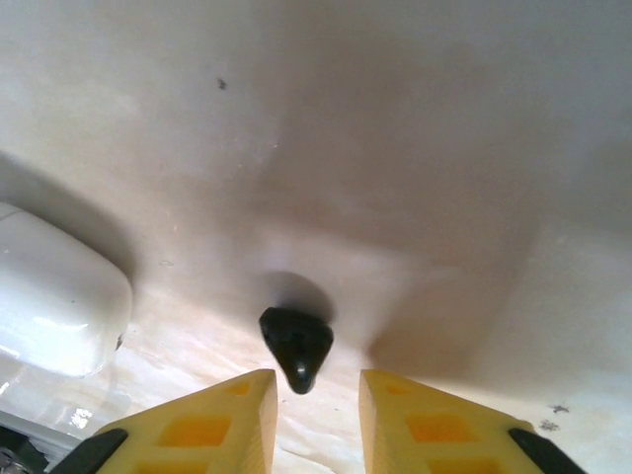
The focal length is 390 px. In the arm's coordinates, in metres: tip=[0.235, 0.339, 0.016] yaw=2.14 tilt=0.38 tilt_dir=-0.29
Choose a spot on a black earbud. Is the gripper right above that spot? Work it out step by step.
Black earbud: pixel (296, 348)
Where the gripper would land: (326, 362)
Gap right in the image ≈ -0.004 m
Gap up in the image ≈ 0.016 m
Image right, in the arm's axes = (cos(yaw), sin(yaw)) = (cos(2.14), sin(2.14)) = (-0.539, 0.842)
Image up, in the arm's axes = (-sin(yaw), cos(yaw)) = (-0.842, -0.539)
Move = gap right * image right + gap up * image up = -0.004 * (-0.539, 0.842) + 0.016 * (-0.842, -0.539) = (-0.011, -0.012) m
Goal = tip + move = (0.235, 0.339) + (-0.011, -0.012) = (0.224, 0.327) m
Distance to move = sqrt((-0.011)^2 + (-0.012)^2) = 0.016 m
Lined up (within 0.02 m)? 0.016 < 0.02, so yes
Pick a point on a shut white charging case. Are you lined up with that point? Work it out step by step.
Shut white charging case: pixel (49, 296)
Where the gripper would land: (326, 362)
Gap right in the image ≈ -0.054 m
Gap up in the image ≈ 0.026 m
Image right, in the arm's axes = (cos(yaw), sin(yaw)) = (cos(2.14), sin(2.14)) = (-0.539, 0.842)
Image up, in the arm's axes = (-sin(yaw), cos(yaw)) = (-0.842, -0.539)
Move = gap right * image right + gap up * image up = -0.054 * (-0.539, 0.842) + 0.026 * (-0.842, -0.539) = (0.007, -0.059) m
Goal = tip + move = (0.235, 0.339) + (0.007, -0.059) = (0.242, 0.280) m
Distance to move = sqrt(0.007^2 + (-0.059)^2) = 0.059 m
Lined up (within 0.02 m)? 0.059 >= 0.02, so no
